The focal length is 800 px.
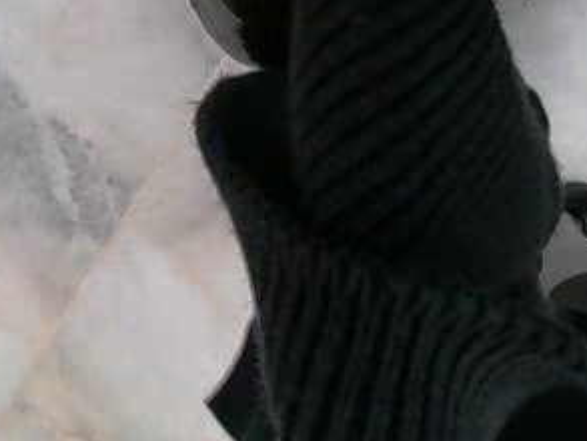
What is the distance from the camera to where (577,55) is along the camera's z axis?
708 millimetres

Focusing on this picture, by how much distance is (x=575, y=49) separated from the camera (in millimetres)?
706

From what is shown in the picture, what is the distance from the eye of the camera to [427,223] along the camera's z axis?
0.217 ft

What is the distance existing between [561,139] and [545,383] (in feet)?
2.276

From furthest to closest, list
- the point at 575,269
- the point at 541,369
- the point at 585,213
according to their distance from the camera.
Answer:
the point at 585,213 > the point at 575,269 > the point at 541,369

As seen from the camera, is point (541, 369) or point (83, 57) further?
point (83, 57)

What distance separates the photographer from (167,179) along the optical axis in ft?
2.523

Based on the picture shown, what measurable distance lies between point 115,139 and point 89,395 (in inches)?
10.34

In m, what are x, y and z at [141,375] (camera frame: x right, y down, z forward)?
(-0.153, 0.154, 0.812)

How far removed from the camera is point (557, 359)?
0.236ft

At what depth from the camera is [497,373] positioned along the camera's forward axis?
70 millimetres

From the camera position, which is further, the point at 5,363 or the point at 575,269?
the point at 5,363

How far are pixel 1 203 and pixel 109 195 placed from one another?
110mm

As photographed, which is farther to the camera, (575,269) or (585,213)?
(585,213)

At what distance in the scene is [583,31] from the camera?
703 mm

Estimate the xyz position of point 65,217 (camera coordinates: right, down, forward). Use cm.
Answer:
(-22.5, -0.4, 78.1)

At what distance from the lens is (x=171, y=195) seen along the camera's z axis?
772mm

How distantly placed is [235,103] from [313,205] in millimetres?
16

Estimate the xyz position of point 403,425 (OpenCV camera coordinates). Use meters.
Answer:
(0.009, 0.017, 0.068)

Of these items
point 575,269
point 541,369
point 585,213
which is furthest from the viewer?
point 585,213

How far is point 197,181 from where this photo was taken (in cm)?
76.9

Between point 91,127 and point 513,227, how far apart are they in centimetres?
72.7

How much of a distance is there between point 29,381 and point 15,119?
0.876ft
